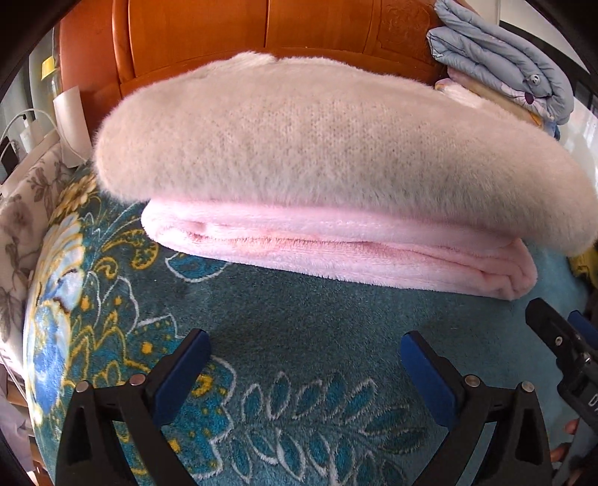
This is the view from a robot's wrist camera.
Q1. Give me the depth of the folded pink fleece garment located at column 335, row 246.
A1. 4.6in

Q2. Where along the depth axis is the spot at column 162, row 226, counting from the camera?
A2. 4.8in

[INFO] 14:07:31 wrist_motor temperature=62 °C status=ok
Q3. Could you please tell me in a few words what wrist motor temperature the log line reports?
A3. 62 °C

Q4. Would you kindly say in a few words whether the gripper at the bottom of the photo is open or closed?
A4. It is open.

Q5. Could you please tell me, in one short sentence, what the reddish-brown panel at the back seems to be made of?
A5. It seems to be made of polished wood.

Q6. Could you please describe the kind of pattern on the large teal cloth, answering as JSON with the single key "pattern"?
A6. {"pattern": "flowers and leaves"}

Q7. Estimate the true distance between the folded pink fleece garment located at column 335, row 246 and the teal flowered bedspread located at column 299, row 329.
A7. 1.9in

